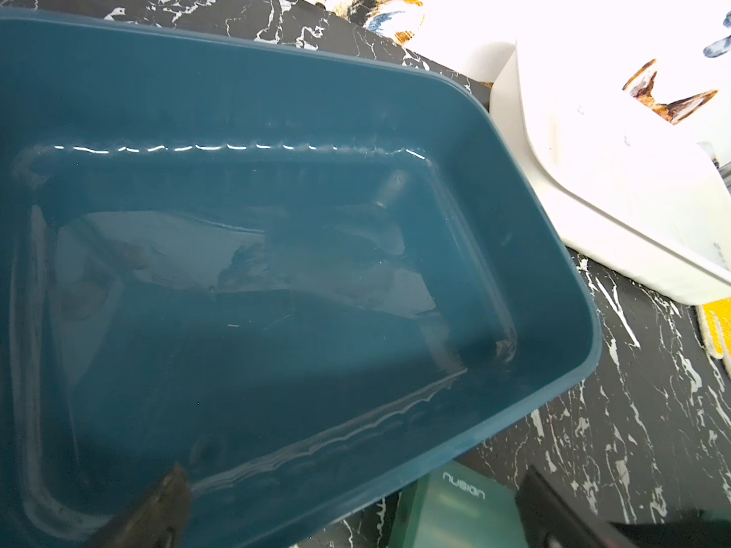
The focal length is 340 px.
Determine how far the end effector tips are from the blue tub seen at 224,254. (Unit: centimetres) Number only.
Answer: 17.1
